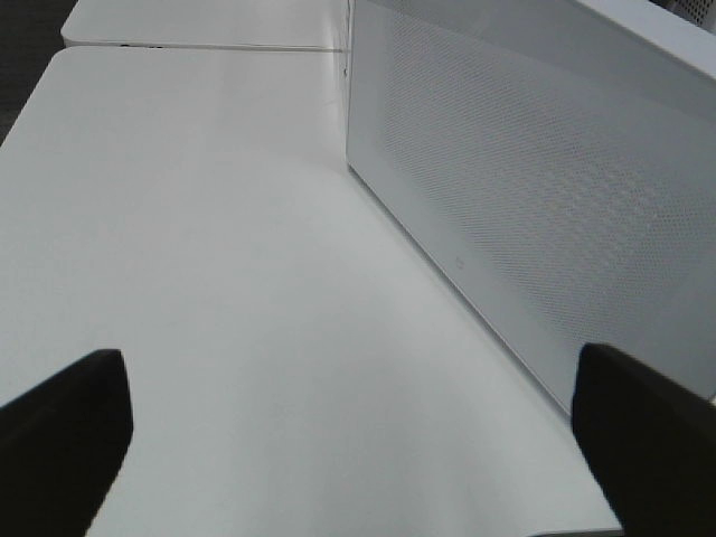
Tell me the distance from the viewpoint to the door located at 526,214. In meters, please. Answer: 0.339 m
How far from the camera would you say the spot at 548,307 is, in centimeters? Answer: 35.1 cm
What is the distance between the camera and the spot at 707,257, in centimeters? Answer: 24.7 cm
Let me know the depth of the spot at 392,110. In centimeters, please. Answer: 42.8 cm
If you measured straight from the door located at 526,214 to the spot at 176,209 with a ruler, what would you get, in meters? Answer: 0.306 m
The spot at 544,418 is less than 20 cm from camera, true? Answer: no
